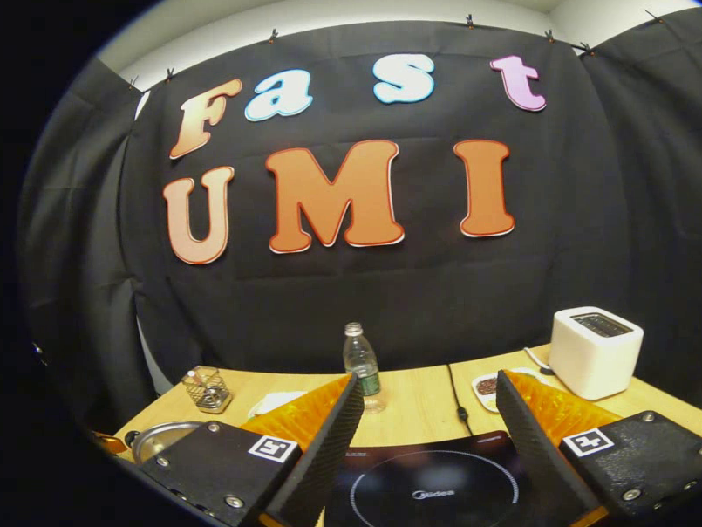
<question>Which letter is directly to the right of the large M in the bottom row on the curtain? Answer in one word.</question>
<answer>I</answer>
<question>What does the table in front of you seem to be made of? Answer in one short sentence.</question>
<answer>The table seems to be made of light-coloured wood.</answer>
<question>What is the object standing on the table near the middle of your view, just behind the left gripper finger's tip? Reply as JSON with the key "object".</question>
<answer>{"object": "plastic bottle"}</answer>
<question>Depth check: is the white toaster located at x=595, y=352 in front of the point at x=545, y=296 from the camera's point of view? Answer yes or no.</question>
<answer>yes</answer>
